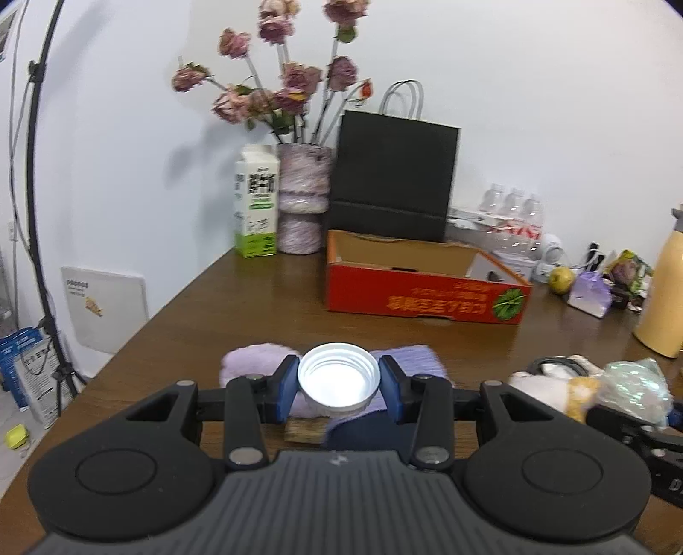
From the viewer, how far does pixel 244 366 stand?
0.806 feet

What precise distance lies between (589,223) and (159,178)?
4.158 ft

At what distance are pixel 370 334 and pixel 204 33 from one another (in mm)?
849

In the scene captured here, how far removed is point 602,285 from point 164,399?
0.82 metres

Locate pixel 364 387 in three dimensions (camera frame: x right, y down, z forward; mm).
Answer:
(11, 45, 135)

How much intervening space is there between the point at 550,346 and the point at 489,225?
310 mm

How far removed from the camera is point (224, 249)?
808 mm

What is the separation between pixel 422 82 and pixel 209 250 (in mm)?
701

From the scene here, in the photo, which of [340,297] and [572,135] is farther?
[572,135]

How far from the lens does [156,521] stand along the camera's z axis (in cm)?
3.5

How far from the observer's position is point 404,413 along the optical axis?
0.10m

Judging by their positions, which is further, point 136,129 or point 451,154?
point 136,129

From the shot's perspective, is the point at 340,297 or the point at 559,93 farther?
the point at 559,93

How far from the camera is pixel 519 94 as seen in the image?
634 mm

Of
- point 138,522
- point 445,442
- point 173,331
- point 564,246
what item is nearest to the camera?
point 138,522

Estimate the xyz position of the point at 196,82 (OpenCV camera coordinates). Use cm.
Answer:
(-29.0, -40.8, 50.2)

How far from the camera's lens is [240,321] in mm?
400

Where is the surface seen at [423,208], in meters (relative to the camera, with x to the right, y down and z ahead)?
(0.177, -0.161, 0.648)

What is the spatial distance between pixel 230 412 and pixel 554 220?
3.141 feet

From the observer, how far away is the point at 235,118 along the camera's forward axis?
49.0 cm

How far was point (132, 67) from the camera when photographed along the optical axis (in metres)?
0.61

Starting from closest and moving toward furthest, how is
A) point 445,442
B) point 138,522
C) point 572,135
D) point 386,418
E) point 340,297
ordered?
point 138,522 < point 445,442 < point 386,418 < point 340,297 < point 572,135

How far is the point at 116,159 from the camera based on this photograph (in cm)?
71.2
